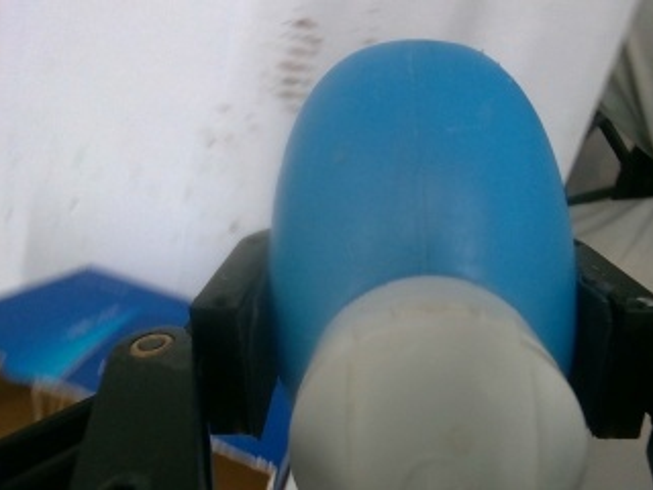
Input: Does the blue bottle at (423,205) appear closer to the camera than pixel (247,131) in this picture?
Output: yes
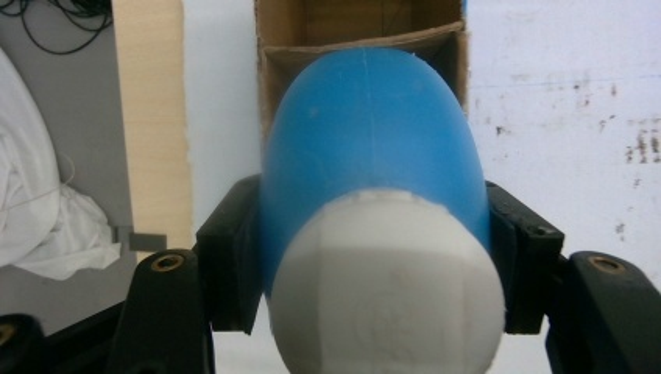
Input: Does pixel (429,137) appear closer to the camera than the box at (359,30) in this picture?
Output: yes
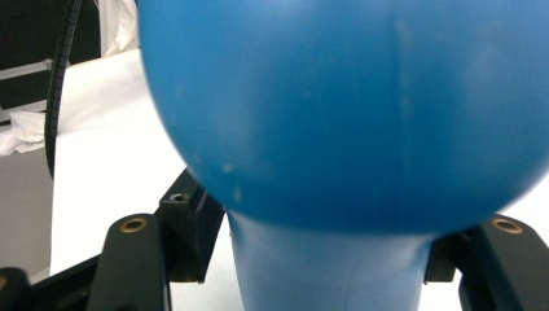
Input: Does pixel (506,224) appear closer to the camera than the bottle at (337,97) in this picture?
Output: no
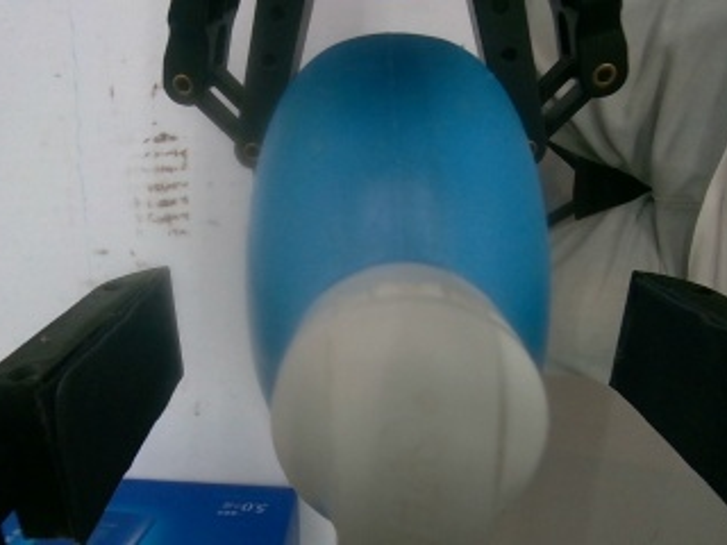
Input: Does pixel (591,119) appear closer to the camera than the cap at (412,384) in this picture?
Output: no
